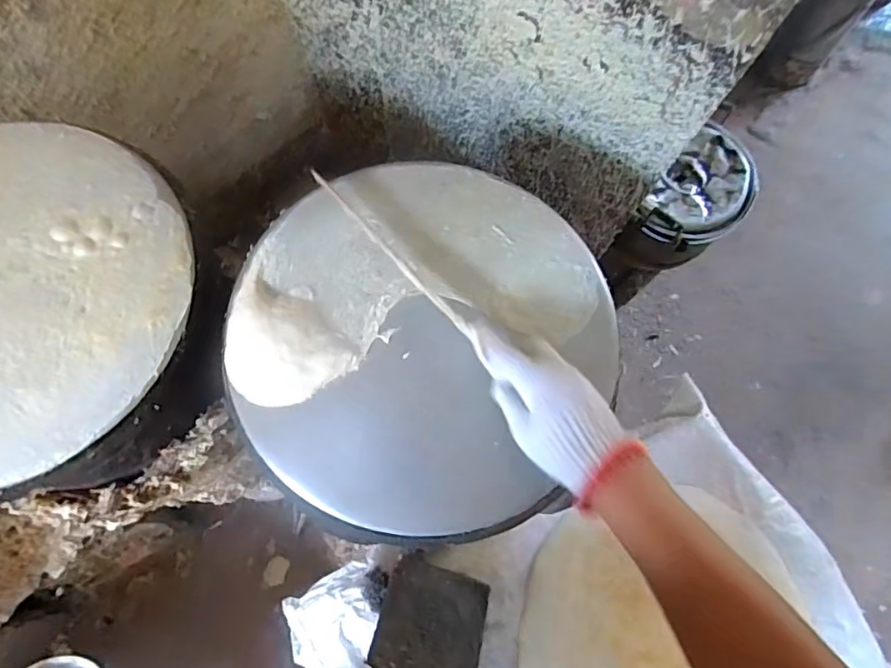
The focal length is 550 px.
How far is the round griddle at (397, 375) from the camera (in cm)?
52.4
